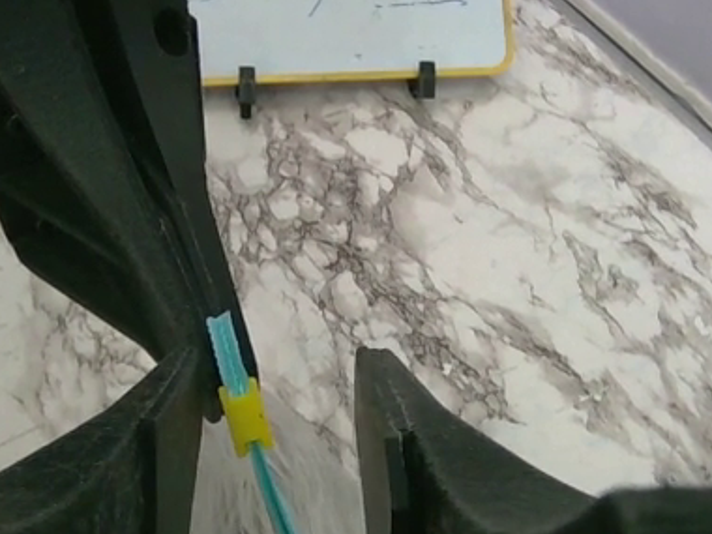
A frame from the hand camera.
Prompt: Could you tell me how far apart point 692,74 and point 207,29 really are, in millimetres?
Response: Around 428 millimetres.

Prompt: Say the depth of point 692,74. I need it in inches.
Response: Around 26.4 inches.

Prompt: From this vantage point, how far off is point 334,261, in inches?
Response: Around 20.6 inches.

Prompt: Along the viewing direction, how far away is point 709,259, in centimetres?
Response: Around 54.7 centimetres.

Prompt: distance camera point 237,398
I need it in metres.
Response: Around 0.153 metres.

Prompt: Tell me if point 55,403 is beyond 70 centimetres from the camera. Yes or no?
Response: No.

